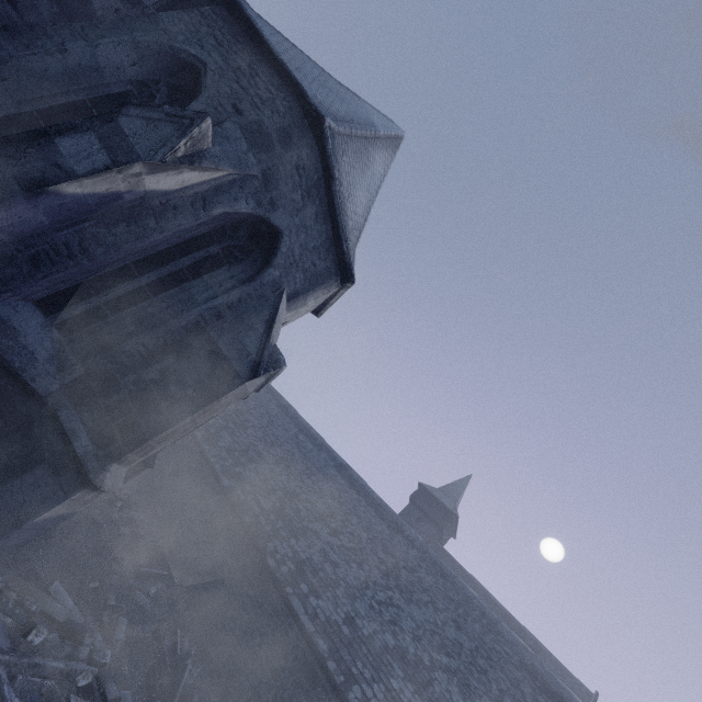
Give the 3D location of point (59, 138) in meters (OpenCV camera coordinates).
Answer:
(-2.74, -2.00, 3.31)

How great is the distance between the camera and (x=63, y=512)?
4.74 meters

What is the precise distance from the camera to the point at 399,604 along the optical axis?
13.4m

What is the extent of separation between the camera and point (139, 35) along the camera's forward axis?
4957 millimetres

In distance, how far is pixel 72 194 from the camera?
11.8 ft

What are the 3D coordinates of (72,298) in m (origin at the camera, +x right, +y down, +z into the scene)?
(-3.93, -0.74, 4.96)

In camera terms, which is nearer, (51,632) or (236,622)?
(51,632)

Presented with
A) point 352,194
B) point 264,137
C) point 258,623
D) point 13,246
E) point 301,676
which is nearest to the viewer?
point 13,246

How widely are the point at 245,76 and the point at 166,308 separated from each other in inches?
147

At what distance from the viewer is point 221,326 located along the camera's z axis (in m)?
6.15

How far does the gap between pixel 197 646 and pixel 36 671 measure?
7.77 metres

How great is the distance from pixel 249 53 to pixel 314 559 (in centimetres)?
1497

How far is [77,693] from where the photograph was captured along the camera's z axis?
5203mm

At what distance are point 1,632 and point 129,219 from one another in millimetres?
5842

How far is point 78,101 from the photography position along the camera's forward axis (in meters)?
4.87

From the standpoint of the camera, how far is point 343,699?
30.9 feet

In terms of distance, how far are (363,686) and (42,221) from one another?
13081mm

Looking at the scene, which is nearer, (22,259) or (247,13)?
(22,259)

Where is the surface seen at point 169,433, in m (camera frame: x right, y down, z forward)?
(-2.75, 1.25, 5.32)

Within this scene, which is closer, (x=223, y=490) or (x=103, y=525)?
(x=103, y=525)

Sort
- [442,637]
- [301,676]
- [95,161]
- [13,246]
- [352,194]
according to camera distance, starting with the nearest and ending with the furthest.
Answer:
[95,161], [13,246], [352,194], [301,676], [442,637]

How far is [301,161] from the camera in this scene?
558 centimetres

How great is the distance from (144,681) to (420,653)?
8.66 metres
